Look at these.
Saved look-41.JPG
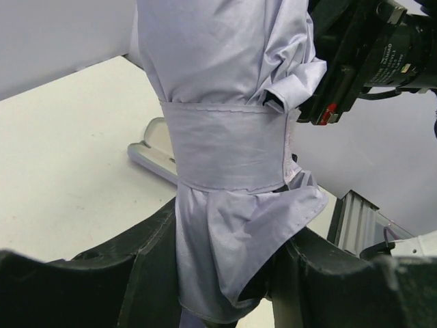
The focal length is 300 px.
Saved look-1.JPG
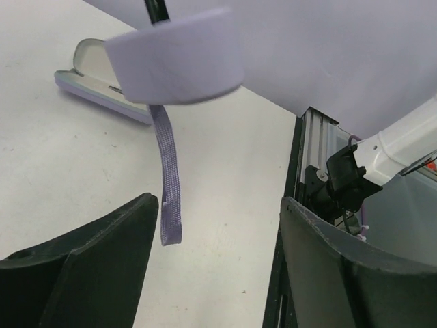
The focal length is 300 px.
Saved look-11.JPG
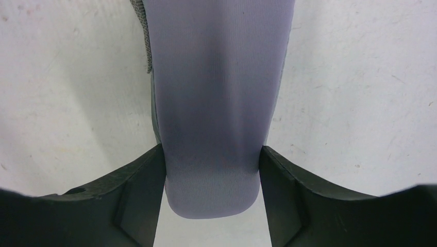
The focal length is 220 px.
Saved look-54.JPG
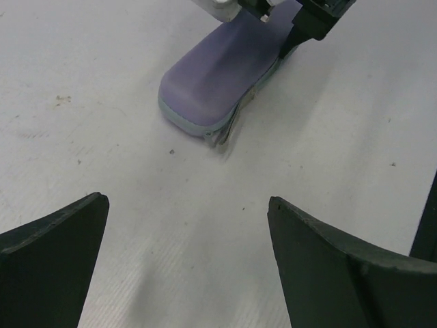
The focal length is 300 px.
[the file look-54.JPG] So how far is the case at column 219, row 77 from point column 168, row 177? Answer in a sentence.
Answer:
The Euclidean distance from the case at column 219, row 77 to point column 168, row 177 measures 4.0 inches.
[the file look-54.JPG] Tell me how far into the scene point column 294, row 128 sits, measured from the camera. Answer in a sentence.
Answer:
Point column 294, row 128 has a depth from the camera of 11.9 inches.
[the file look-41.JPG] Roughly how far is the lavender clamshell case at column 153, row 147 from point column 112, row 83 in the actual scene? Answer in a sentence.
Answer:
The distance of the lavender clamshell case at column 153, row 147 from point column 112, row 83 is about 8.9 inches.
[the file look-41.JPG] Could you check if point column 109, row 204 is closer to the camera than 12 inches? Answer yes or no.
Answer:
No.
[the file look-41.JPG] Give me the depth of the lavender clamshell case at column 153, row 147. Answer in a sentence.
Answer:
The camera is separated from the lavender clamshell case at column 153, row 147 by 25.5 inches.
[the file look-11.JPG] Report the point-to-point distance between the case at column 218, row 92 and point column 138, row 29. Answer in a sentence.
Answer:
The real-world distance between the case at column 218, row 92 and point column 138, row 29 is approximately 2.5 inches.
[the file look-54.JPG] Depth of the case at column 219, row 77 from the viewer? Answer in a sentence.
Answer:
The case at column 219, row 77 lies at roughly 10.6 inches from the camera.
